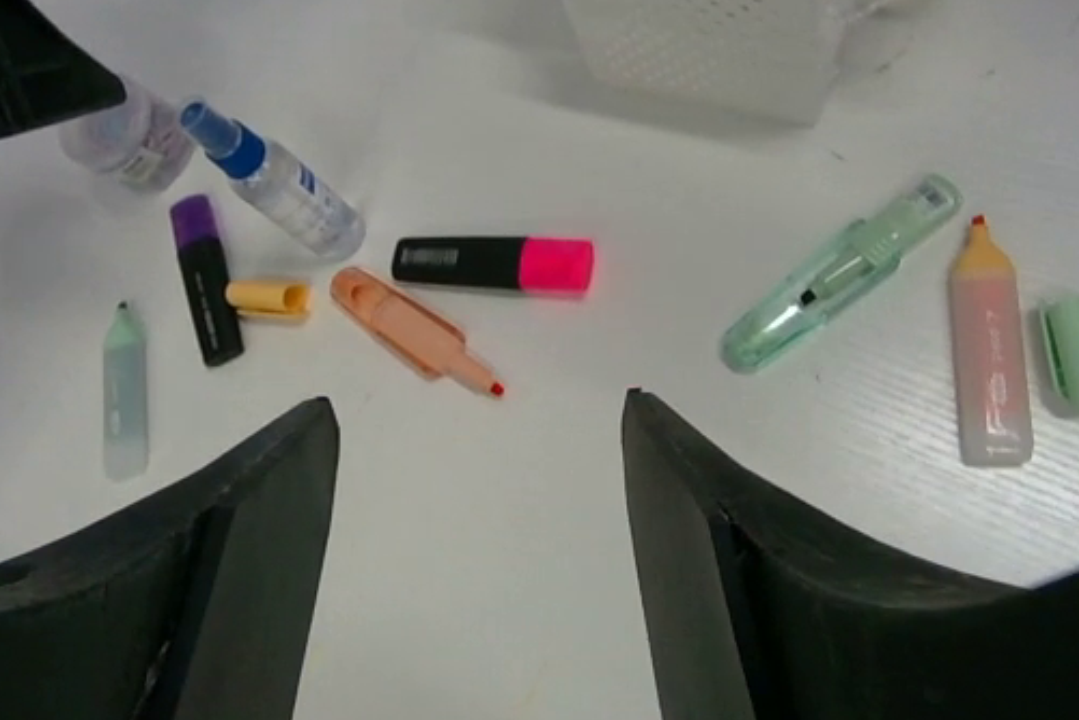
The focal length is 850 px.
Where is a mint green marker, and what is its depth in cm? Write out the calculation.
Location: (871, 248)
Edge pixels: (726, 362), (953, 185)
Apparent span = √((953 - 726)² + (362 - 185)²) = 288 px
True span ≈ 12.3 cm
Distance = focal length × true span / apparent span = 850 × 12.3 / 288 = 36.3 cm
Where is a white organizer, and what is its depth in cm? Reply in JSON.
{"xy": [746, 44], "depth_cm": 36.3}
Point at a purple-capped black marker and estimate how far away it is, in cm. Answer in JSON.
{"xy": [194, 223], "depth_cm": 48.9}
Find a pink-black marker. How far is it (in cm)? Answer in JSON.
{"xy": [496, 264], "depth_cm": 41.6}
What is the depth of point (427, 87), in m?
0.489
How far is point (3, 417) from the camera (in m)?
0.508
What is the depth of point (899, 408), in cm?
34.8
